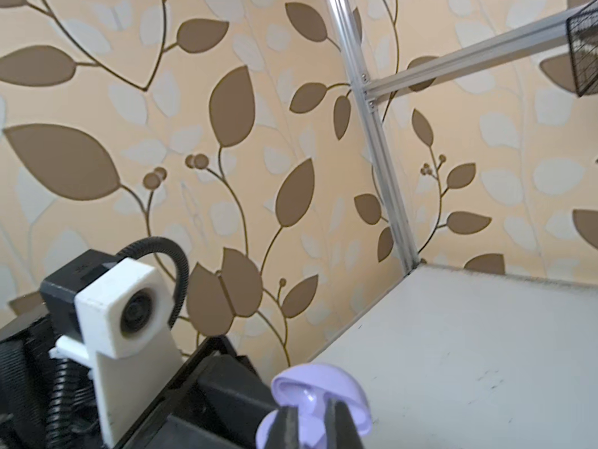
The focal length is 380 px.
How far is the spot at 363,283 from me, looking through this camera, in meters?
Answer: That's 0.930m.
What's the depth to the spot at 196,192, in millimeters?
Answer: Somewhere near 690mm.
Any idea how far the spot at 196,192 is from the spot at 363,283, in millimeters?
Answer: Straight line: 456mm.
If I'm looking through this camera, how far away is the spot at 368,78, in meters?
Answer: Looks like 0.884m.
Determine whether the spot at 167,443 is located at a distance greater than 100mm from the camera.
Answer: Yes
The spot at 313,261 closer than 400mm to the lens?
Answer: No
